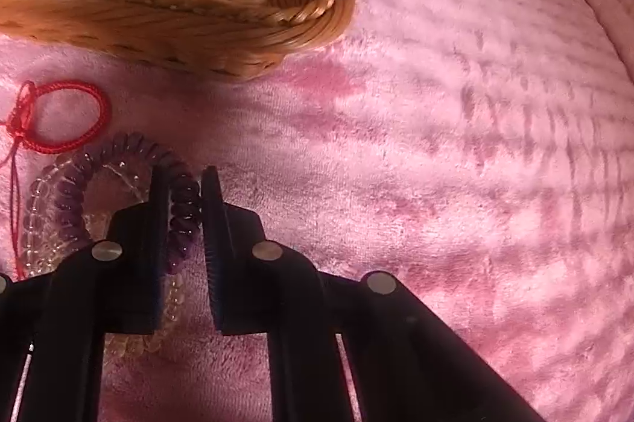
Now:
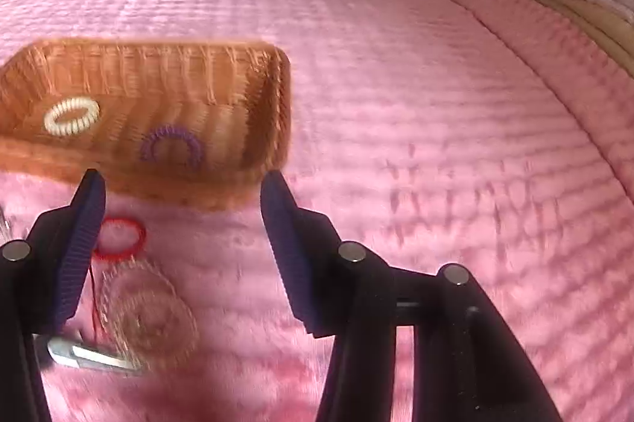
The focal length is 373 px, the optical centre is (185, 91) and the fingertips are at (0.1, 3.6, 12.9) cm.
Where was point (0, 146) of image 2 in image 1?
out of view
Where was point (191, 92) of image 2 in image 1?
out of view
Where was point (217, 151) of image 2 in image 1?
out of view
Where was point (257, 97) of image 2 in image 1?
out of view
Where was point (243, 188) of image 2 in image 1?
[269, 39]
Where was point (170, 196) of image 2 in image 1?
[153, 49]
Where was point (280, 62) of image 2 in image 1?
out of view
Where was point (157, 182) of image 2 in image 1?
[134, 23]
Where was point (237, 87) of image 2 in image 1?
out of view
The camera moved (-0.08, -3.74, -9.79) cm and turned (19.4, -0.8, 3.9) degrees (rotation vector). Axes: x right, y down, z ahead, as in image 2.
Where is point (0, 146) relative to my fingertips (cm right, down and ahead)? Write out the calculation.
Same point in image 1: out of view, so can't triangulate
Estimated depth ~ 25.4 cm
Right of the camera ~ -13.9 cm
Down from the camera ~ 4.2 cm
Offset = (right, down, depth) - fingertips = (-13.9, 4.2, 25.4) - (0.1, 3.6, 12.9) = (-14.0, 0.6, 12.5) cm
Is that point where the fingertips would close? no
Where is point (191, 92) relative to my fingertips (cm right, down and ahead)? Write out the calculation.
Same point in image 1: out of view, so can't triangulate
Estimated depth ~ 38.5 cm
Right of the camera = (x - centre x) * depth / focal length = (191 - 185) * 38.5 / 373 = 0.6 cm
Down from the camera = (y - centre y) * depth / focal length = (92 - 91) * 38.5 / 373 = 0.1 cm
Offset = (right, down, depth) - fingertips = (0.6, 0.1, 38.5) - (0.1, 3.6, 12.9) = (0.5, -3.5, 25.6) cm
Is that point where the fingertips would close? no
